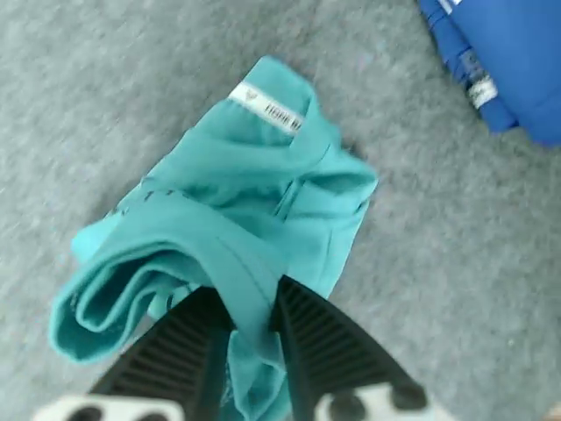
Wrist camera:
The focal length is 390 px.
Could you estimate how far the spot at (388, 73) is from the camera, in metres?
0.219 m, roughly.
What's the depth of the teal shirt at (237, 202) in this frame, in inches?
Close to 7.4 in.
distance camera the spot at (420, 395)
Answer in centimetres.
Depth: 7.5 cm.
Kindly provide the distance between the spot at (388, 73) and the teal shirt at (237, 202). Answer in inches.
The distance is about 4.4 in.
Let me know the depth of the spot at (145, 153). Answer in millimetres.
The camera is 229 mm from the spot at (145, 153).
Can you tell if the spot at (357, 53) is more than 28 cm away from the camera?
no
